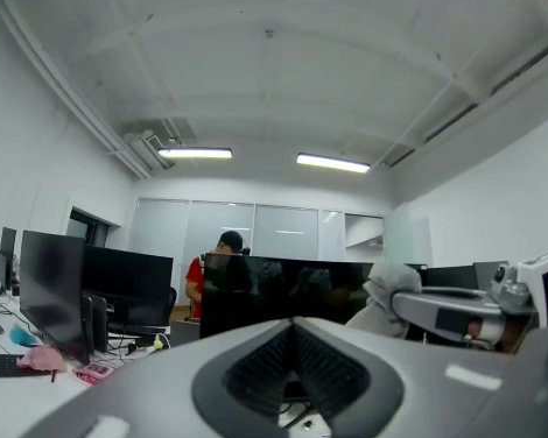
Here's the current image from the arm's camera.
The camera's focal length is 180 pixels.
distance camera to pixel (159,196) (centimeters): 303.7
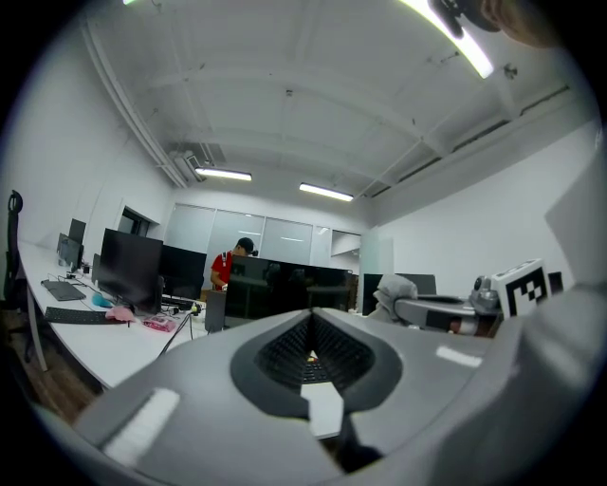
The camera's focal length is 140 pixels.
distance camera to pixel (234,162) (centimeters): 318.2
